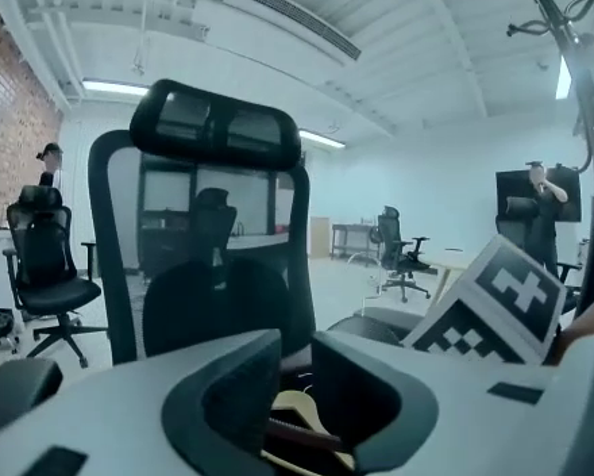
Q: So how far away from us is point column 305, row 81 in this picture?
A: Roughly 3140 mm.
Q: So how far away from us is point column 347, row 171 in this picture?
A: Roughly 6406 mm.
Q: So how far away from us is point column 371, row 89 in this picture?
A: Roughly 3610 mm.
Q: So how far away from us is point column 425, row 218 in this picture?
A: Roughly 4700 mm.
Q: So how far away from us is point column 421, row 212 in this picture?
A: Roughly 4773 mm.
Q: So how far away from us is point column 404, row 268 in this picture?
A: Roughly 3538 mm.
